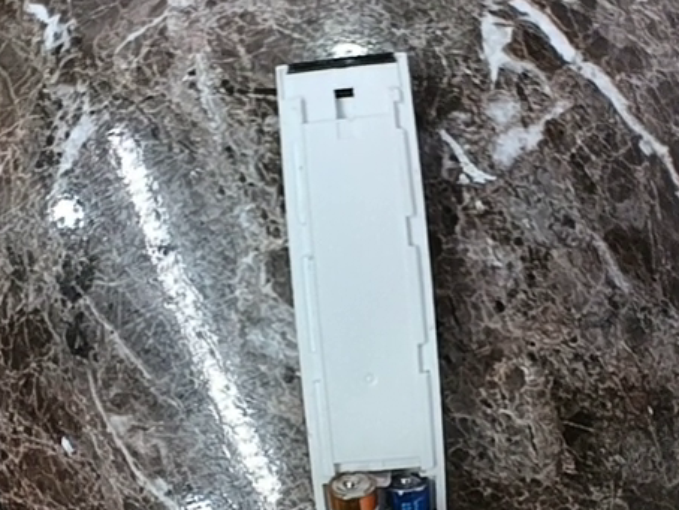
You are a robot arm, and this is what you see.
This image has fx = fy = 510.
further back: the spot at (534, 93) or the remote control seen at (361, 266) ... the spot at (534, 93)
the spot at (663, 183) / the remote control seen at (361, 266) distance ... 9.0 cm
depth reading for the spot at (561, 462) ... 12.0 cm
